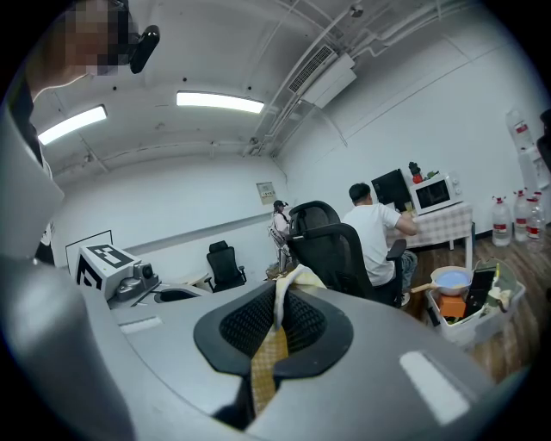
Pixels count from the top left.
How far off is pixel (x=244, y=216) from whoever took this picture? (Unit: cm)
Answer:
Close to 274.6 cm.
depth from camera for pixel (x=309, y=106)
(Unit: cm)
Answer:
223.6 cm, roughly.
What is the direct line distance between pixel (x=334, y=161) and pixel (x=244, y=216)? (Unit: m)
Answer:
The distance is about 2.159 m.
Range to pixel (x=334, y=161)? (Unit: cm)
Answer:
About 229.6 cm.
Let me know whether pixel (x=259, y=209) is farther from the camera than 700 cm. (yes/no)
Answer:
No.
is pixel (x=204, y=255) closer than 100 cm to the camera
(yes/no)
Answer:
No.
